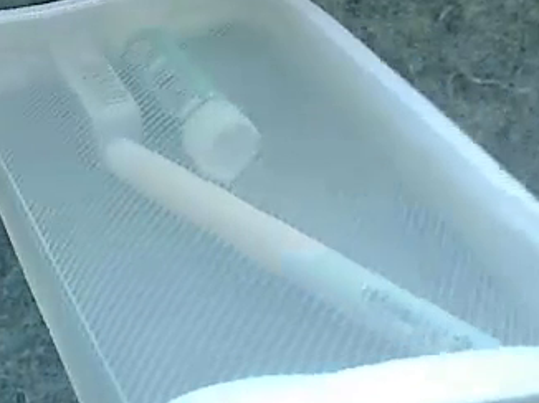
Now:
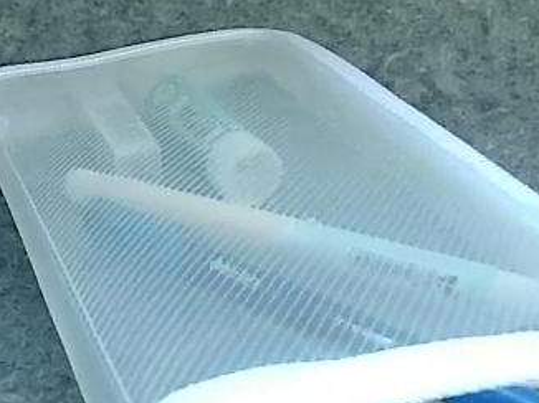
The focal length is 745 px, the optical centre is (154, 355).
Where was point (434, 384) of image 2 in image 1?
moved
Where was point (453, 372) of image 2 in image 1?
moved
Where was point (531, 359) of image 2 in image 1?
moved
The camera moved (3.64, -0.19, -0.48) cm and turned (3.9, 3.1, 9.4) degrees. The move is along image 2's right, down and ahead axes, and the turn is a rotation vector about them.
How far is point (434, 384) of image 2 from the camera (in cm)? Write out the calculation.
Same point in image 1: it moved, so can't triangulate
Depth by eye ≈ 12.1 cm
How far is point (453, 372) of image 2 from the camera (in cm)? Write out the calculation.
Same point in image 1: it moved, so can't triangulate
Depth by eye ≈ 12.3 cm
